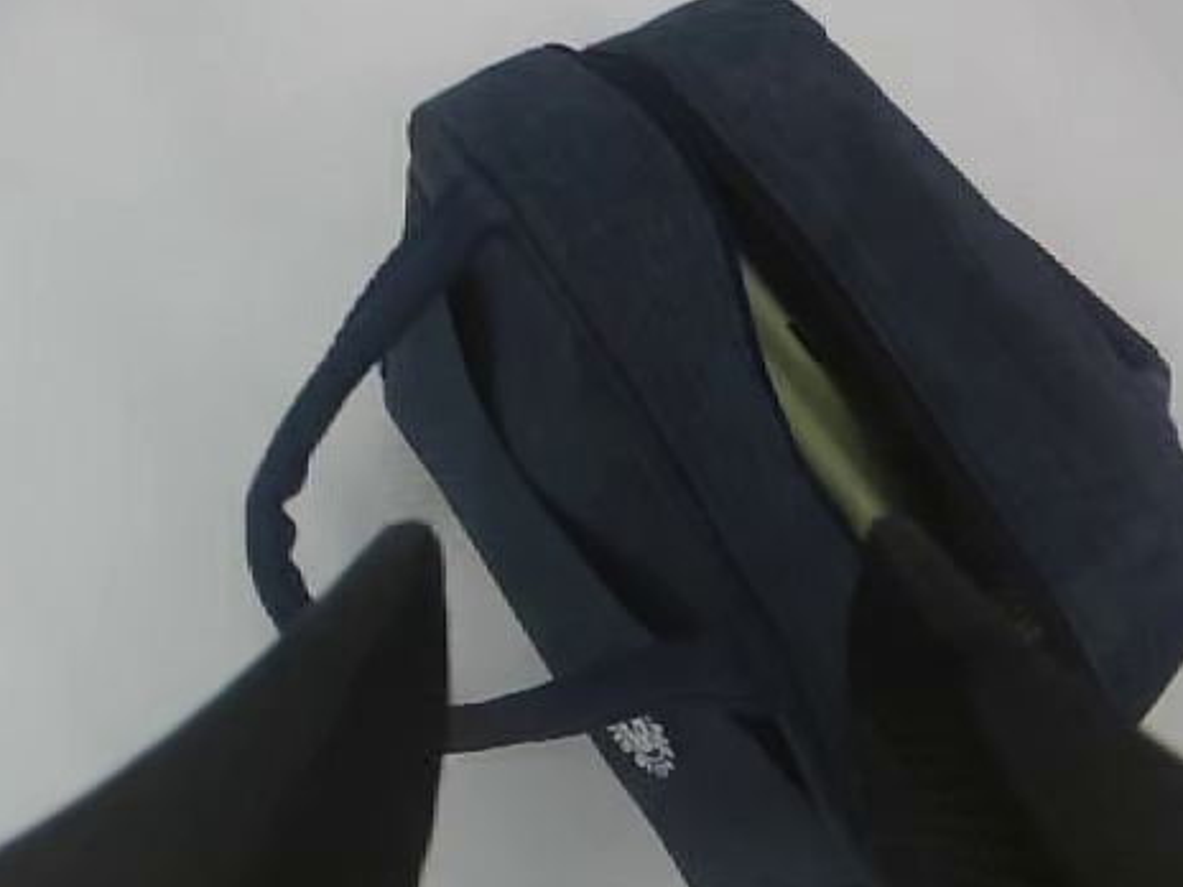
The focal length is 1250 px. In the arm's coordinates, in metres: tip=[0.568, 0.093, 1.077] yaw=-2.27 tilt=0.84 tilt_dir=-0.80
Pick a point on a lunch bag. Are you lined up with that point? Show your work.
Lunch bag: at (697, 322)
Going straight down, the gripper lands at: (526, 817)
Offset right in the picture ≈ 0.025 m
Offset up in the picture ≈ 0.087 m
Picture right, in the arm's axes = (cos(yaw), sin(yaw)) = (cos(-2.27), sin(-2.27)) = (-0.644, -0.765)
Picture up, in the arm's axes = (-sin(yaw), cos(yaw)) = (0.765, -0.644)
Move = offset right · picture right + offset up · picture up = 0.025 · (-0.644, -0.765) + 0.087 · (0.765, -0.644) = (0.050, -0.075) m
New position = tip + move = (0.568, 0.093) + (0.050, -0.075) = (0.618, 0.018) m
Distance to move = √(0.050² + (-0.075)²) = 0.090 m
Lined up (within 0.02 m)? 0.090 ≥ 0.02, so no
